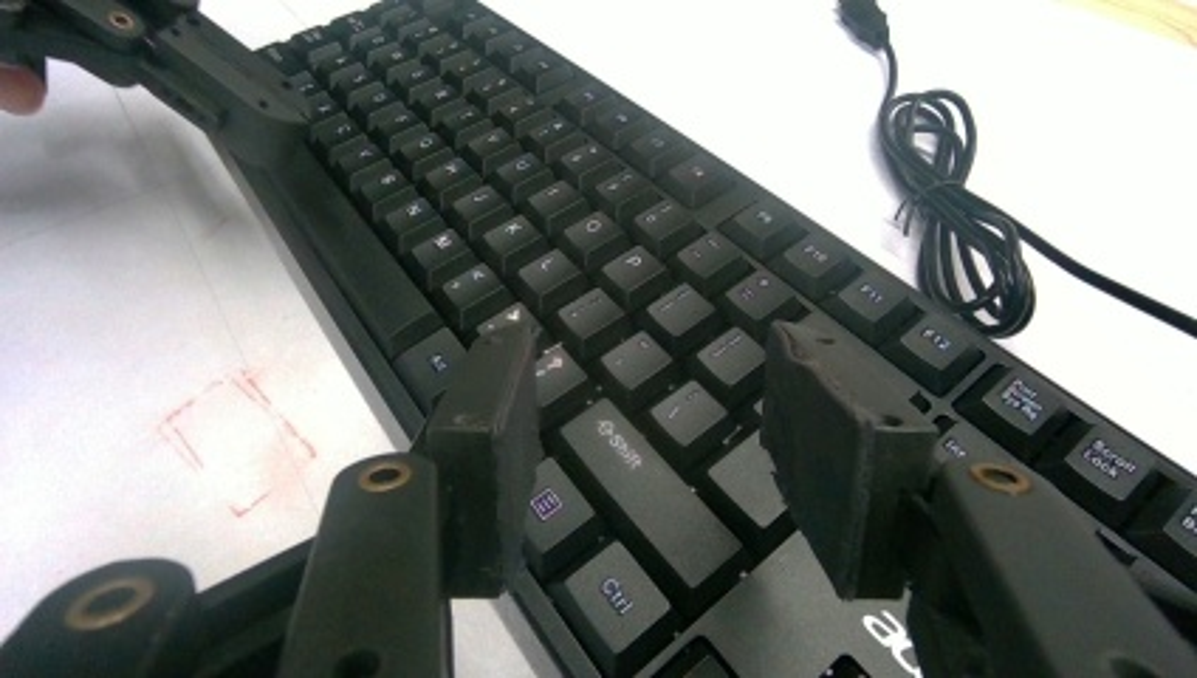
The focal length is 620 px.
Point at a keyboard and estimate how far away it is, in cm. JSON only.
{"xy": [492, 199], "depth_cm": 19.0}
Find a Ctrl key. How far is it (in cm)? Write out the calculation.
Pixel: (614, 603)
Edges: (581, 638), (651, 585)
Size in the image = sqrt((651 - 581)**2 + (638 - 585)**2) = 88 px
True size ~ 1.7 cm
Depth = focal length * true size / size in the image = 620 * 1.7 / 88 = 12.0 cm
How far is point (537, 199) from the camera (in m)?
0.188
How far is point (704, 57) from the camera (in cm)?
27.7
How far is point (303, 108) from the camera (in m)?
0.189
